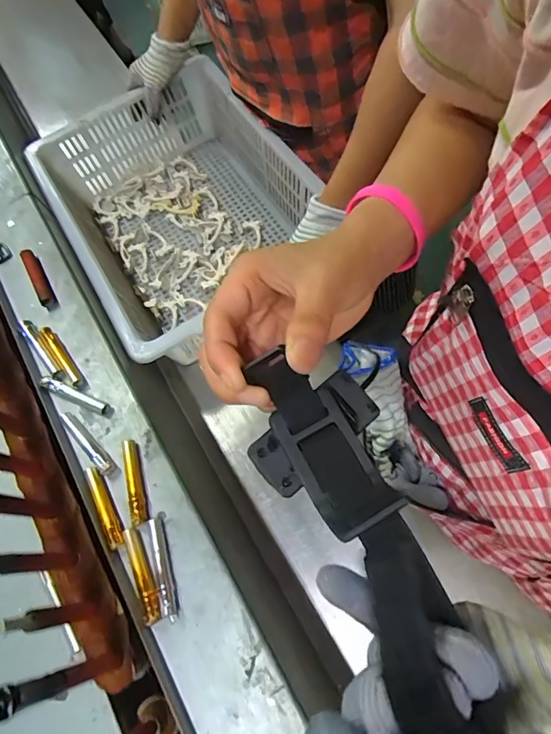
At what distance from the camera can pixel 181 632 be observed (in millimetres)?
415

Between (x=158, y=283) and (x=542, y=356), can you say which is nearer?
(x=542, y=356)

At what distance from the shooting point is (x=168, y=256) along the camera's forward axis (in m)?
0.791

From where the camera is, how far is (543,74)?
202 mm

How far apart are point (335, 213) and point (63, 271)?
357 millimetres

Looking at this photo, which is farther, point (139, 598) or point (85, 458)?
point (85, 458)

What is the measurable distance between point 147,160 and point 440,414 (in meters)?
0.759

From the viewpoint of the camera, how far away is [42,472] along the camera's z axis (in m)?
0.467

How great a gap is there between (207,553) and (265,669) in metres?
0.114

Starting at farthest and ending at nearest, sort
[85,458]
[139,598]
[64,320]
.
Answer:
1. [64,320]
2. [85,458]
3. [139,598]

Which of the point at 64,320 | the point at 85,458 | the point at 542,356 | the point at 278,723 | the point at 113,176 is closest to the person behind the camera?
the point at 542,356

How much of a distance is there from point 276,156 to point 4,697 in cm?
70.4

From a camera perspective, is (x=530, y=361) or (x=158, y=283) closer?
(x=530, y=361)

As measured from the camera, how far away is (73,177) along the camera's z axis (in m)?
0.803

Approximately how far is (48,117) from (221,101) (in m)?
0.420

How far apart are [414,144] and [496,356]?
0.551ft

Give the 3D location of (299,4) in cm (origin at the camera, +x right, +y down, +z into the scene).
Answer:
(2.6, -39.8, 49.1)

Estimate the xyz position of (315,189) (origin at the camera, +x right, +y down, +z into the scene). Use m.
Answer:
(0.059, -0.261, 0.659)

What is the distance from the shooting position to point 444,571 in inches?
23.80

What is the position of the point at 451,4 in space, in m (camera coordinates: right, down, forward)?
(0.099, -0.204, 0.250)

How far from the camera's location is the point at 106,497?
0.465 meters

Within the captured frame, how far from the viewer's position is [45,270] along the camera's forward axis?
0.595 meters

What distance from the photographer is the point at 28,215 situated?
63.2cm
